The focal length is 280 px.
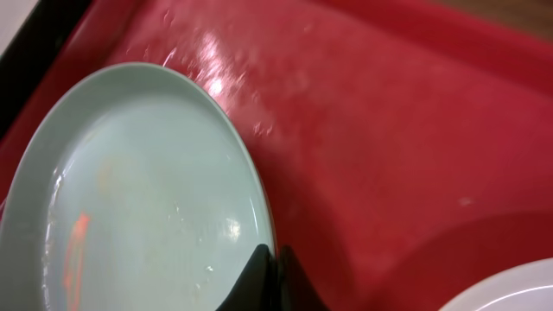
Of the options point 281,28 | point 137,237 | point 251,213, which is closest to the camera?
point 251,213

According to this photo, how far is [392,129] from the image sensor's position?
0.147 m

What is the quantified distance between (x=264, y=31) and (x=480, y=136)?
0.132 m

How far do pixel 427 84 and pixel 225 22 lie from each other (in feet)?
0.416

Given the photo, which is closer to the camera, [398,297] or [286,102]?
[398,297]

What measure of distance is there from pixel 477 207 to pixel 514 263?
27 mm

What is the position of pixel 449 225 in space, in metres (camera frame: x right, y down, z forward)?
(0.084, 0.034, 0.133)

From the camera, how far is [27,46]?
0.557 feet

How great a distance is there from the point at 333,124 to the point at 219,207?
0.075 metres

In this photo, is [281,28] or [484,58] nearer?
[484,58]

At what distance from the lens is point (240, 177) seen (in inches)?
4.80

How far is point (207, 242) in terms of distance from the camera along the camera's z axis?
127 mm

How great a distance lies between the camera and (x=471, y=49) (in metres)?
0.140

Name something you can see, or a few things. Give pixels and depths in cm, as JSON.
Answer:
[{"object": "wet red plastic tray", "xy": [389, 130], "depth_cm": 14.7}]

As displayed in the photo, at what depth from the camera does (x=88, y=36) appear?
0.191 m

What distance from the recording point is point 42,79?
0.183m

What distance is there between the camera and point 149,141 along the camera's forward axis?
0.144 meters

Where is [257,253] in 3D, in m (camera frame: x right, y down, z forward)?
(-0.005, 0.030, 0.084)
